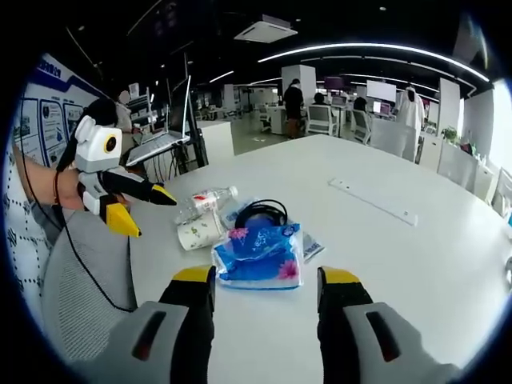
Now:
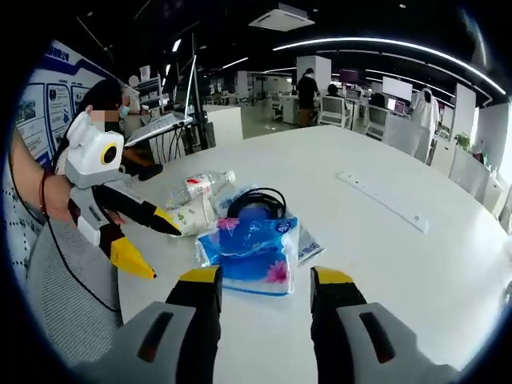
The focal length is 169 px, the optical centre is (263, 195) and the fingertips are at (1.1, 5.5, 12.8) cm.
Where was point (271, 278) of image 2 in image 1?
[283, 275]
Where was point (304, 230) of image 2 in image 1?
[305, 234]
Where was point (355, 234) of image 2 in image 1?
[350, 233]
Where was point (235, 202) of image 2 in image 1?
[240, 214]
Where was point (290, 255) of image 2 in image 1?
[298, 254]
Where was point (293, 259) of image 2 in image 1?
[300, 257]
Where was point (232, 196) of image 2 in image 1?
[237, 209]
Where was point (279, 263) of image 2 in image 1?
[288, 262]
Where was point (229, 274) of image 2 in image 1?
[244, 275]
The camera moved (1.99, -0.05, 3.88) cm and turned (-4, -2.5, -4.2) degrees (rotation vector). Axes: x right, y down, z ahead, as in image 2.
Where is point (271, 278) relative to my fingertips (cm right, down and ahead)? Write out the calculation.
Match in image 1: (283, 275)
Lens distortion: small
Without the rotation = (283, 275) rotated by (4, 2.5, 4.2) degrees = (284, 263)
Disparity in y = 263 - 278 = -15 px
Pixels from centre = 263 - 195 = 68 px
Depth = (focal length * move down - pixels from centre * move ahead) / disparity = (169 * (-0.05) - 68 * 3.88) / (-15) = (-8.45 - 263.84) / (-15) = -272.29 / (-15) = 18.2 cm
Right of the camera ~ 0.9 cm
Down from the camera ~ 9.9 cm
Offset = (right, down, depth) - fingertips = (0.9, 9.9, 18.2) - (1.1, 5.5, 12.8) = (-0.2, 4.4, 5.4) cm
Would the fingertips close on that exact spot? no
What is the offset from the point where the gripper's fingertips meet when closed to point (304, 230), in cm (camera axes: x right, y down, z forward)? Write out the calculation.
Match in image 1: (305, 234)
Lens distortion: small
Without the rotation = (305, 234) rotated by (4, 2.5, 4.2) degrees = (310, 225)
Disparity in x = 310 - 304 = 6 px, too small to triangulate
Depth ~ 27.8 cm
Right of the camera ~ 7.0 cm
Down from the camera ~ 6.1 cm
Offset = (right, down, depth) - fingertips = (7.0, 6.1, 27.8) - (1.1, 5.5, 12.8) = (5.9, 0.6, 15.0) cm
Would the fingertips close on that exact spot? no
